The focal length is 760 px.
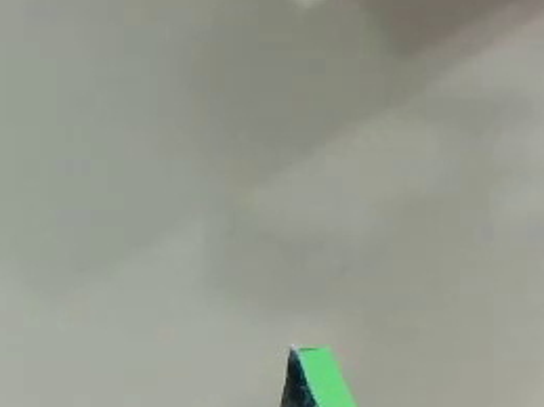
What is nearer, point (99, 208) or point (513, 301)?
point (99, 208)

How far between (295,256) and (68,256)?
0.393 feet

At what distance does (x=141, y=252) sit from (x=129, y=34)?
0.115m

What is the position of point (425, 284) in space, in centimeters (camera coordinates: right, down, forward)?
(8.8, 4.6, 42.8)

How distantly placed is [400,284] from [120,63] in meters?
0.194

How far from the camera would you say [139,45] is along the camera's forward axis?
39.3cm

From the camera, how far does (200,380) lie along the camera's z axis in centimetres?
39.4

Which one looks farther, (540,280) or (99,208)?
(540,280)

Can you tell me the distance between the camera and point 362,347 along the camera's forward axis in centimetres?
41.6

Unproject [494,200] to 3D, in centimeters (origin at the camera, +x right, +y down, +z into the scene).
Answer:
(13.3, -0.1, 44.2)

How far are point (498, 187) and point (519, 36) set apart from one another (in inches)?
3.76

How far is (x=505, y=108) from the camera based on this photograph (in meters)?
0.447

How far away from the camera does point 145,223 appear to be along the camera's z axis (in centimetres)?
39.0

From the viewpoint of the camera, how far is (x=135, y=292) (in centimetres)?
38.7

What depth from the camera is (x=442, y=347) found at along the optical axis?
42.9 centimetres

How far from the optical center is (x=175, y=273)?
0.393 m

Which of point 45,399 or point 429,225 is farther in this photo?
point 429,225

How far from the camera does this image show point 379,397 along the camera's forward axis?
0.418 meters

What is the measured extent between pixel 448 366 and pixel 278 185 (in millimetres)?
145

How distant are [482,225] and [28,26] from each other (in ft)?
0.913

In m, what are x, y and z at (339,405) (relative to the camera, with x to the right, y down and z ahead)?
(0.012, 0.034, 0.125)
